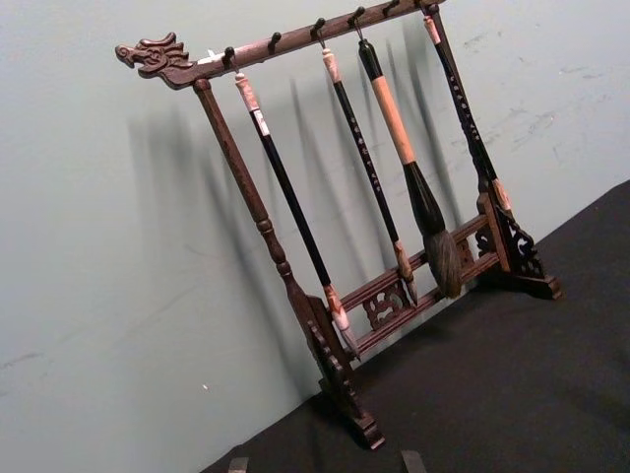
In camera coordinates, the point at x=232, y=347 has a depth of forty centimetres.
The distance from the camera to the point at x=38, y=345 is thirty-four centimetres.
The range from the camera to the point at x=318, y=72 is thirty-seven centimetres.
